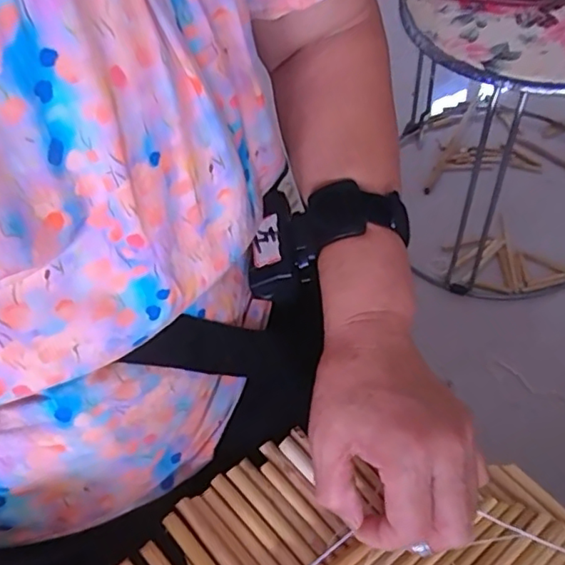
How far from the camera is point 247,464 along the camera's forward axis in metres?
0.35

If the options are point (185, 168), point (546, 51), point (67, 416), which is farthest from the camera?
point (546, 51)

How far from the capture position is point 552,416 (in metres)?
0.64

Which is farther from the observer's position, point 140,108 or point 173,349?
point 173,349

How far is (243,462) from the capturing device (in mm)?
350

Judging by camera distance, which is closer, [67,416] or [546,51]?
[67,416]

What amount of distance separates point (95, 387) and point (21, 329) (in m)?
0.05

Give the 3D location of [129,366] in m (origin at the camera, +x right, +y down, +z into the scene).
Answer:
(-0.079, 0.044, 0.297)

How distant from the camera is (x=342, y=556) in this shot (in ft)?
1.01

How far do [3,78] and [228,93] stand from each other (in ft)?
0.36

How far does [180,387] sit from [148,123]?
155 mm

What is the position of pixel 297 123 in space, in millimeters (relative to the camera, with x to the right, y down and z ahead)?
(10, -102, 366)

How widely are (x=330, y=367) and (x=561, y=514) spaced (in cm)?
18.0

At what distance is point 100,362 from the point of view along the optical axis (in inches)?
10.84

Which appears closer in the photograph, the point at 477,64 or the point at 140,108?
the point at 140,108

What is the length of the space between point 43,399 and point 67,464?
0.139 ft

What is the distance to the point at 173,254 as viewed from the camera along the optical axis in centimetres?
26.9

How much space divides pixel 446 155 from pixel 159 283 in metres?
0.72

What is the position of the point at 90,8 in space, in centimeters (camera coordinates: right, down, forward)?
(-6.3, -9.0, 19.3)

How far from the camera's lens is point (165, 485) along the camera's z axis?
1.139 feet

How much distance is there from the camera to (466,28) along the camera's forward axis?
0.54 meters

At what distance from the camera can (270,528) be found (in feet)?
1.07

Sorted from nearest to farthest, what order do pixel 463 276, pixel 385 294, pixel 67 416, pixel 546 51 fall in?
pixel 67 416 → pixel 385 294 → pixel 546 51 → pixel 463 276
